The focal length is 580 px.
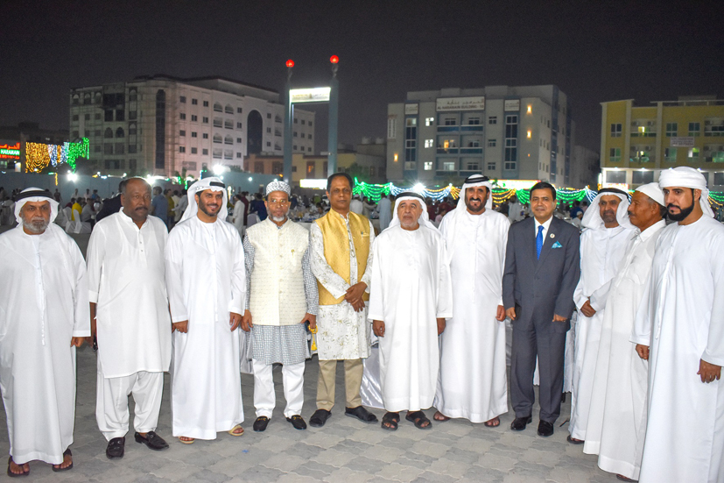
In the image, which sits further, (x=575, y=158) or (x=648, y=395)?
(x=575, y=158)

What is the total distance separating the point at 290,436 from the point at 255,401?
1.33ft

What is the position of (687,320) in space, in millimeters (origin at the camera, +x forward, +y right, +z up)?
(3033, 1704, -412)

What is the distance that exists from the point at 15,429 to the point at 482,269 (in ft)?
10.4

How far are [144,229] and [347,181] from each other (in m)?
1.43

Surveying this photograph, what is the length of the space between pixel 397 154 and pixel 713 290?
56465 mm

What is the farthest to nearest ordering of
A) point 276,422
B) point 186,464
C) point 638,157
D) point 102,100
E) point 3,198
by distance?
point 102,100, point 638,157, point 3,198, point 276,422, point 186,464

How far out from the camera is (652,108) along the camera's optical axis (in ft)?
141

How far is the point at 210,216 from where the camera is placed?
393 centimetres

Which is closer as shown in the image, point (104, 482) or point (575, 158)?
point (104, 482)

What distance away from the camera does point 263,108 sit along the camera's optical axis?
74.4 meters

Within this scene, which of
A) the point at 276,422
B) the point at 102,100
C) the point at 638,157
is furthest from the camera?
the point at 102,100

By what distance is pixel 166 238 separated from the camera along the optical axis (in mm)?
3822

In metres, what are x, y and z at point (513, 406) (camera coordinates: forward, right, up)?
(4.24, 1.11, -1.20)

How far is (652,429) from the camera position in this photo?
3098 mm

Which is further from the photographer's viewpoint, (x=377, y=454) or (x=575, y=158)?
(x=575, y=158)

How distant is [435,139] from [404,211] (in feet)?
177

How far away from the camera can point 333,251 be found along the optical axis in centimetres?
418

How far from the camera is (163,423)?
4.21 metres

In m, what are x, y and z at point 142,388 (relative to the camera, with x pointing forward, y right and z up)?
(3.79, -1.43, -0.96)

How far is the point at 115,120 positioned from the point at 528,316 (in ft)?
233

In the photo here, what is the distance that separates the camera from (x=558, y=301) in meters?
4.08

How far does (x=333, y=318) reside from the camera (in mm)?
4148
